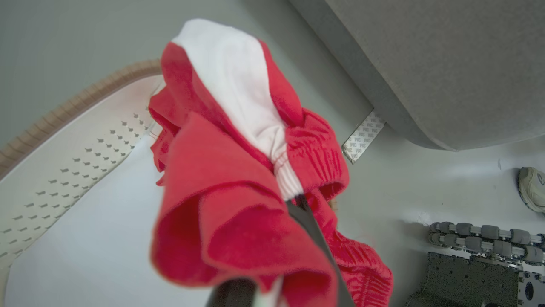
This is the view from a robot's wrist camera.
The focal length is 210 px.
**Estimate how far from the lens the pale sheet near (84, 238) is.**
It's 20.8 centimeters away.

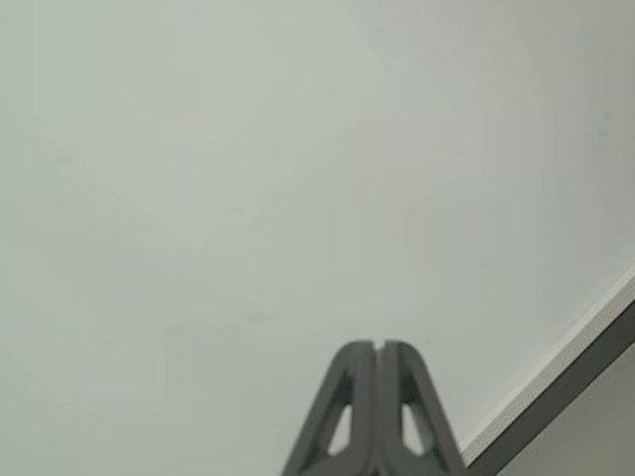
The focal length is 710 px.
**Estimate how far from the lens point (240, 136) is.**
It's 67.2 centimeters away.

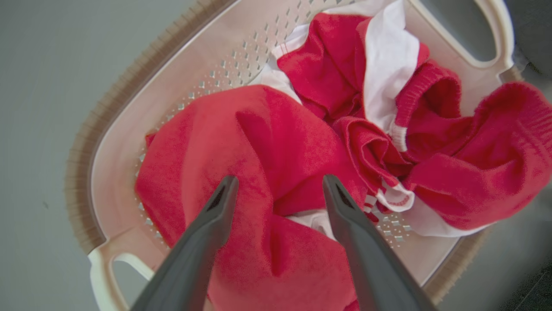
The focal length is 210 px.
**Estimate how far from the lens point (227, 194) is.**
It's 9.1 centimeters away.

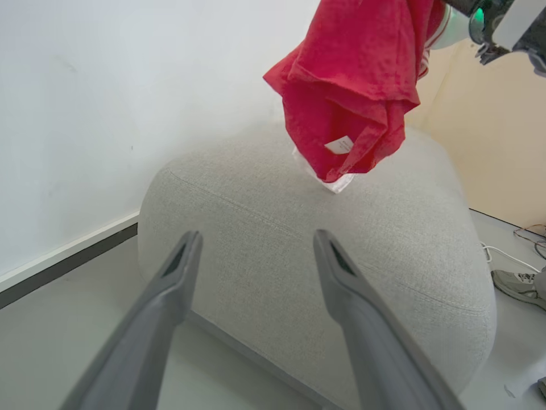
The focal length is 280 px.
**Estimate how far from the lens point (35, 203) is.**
It's 47.4 centimeters away.

